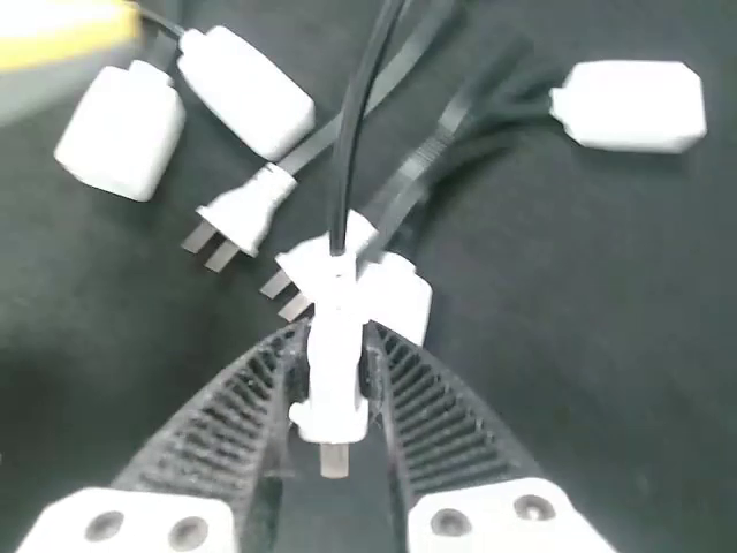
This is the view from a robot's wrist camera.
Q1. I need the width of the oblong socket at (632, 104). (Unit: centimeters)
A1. About 3.8 cm, judging by the image.

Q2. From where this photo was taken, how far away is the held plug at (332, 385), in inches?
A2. The camera is 4.7 in from the held plug at (332, 385).

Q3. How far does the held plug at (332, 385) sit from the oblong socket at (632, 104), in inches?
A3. Straight line: 7.3 in.

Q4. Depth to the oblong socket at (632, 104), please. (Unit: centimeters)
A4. I'd estimate 22.1 cm.

